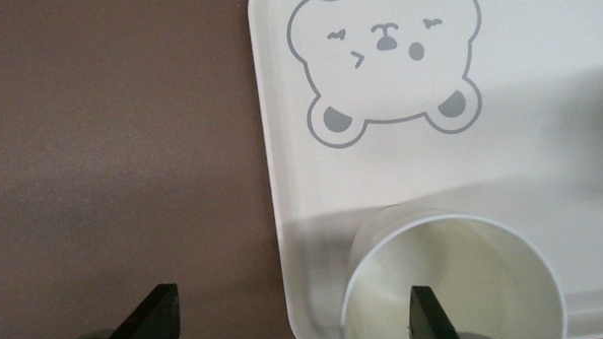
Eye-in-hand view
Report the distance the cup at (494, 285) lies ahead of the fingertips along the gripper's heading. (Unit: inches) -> 0.8 inches.
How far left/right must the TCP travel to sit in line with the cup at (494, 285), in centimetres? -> Around 9.3 centimetres right.
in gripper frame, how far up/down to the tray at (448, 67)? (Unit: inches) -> Move 4.2 inches up.
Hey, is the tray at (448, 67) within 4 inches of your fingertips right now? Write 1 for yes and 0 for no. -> 0
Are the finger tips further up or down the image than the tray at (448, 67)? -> In the image, the finger tips appear further down.
